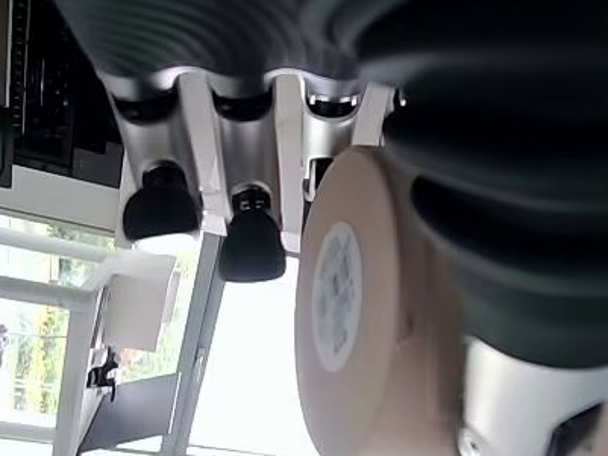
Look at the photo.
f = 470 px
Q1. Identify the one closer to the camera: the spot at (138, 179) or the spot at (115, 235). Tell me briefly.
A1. The spot at (138, 179) is in front.

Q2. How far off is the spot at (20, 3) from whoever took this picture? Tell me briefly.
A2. Roughly 696 millimeters from the viewpoint.

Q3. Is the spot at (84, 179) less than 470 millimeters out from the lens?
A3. no

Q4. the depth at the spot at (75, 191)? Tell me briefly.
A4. It's about 1015 millimeters away.

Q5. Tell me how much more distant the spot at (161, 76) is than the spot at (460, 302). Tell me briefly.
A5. The spot at (161, 76) is farther by 20 millimeters.

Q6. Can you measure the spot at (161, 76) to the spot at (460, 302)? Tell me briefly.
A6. Best guess: 71 millimeters.

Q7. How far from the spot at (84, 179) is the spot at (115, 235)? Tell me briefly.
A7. 125 millimeters or so.

